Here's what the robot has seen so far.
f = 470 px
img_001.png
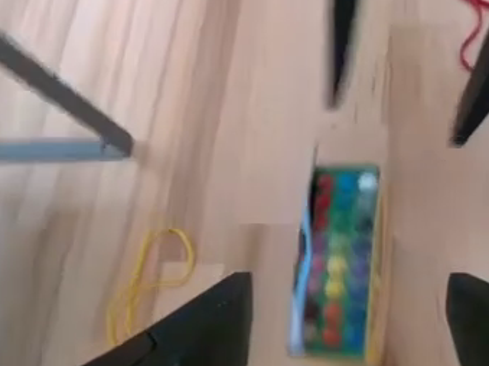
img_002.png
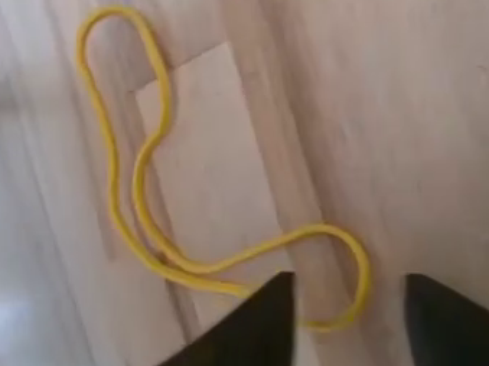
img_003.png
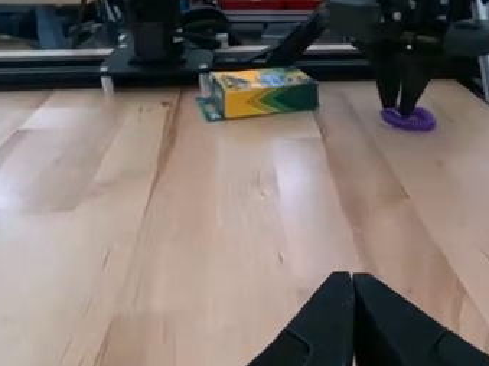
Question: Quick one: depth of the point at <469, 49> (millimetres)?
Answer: 353

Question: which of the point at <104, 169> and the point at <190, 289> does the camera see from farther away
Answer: point at <104, 169>

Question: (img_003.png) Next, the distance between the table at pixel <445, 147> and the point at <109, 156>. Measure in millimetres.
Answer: 285

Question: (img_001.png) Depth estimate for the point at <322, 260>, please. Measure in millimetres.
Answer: 163

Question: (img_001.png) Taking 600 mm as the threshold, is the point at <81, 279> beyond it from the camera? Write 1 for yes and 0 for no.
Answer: 0

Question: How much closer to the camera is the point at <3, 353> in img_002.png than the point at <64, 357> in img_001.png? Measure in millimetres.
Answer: 50

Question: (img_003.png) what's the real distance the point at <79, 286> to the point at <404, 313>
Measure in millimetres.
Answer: 223

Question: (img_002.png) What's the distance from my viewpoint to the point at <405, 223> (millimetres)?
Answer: 98

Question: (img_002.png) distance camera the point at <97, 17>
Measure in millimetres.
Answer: 151

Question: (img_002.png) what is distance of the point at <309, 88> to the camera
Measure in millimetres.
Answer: 108

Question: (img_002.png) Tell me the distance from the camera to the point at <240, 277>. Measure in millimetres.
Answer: 132

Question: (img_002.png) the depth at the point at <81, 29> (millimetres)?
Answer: 156

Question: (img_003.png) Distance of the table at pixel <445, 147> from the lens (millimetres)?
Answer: 390

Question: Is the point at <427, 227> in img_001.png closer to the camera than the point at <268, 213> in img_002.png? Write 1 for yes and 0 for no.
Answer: 0

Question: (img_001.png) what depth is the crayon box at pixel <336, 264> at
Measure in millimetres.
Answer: 161

